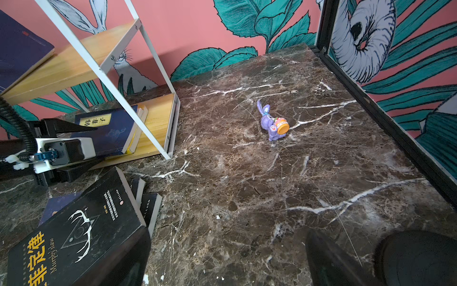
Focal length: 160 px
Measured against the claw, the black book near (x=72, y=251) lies left.
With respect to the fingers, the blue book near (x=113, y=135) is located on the left.
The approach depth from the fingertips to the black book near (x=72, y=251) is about 10 centimetres.
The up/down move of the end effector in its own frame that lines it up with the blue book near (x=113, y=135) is 6 centimetres down.
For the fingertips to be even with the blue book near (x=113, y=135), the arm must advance 28 centimetres.
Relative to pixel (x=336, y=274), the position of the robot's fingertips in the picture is higher.
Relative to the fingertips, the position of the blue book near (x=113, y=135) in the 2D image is higher.
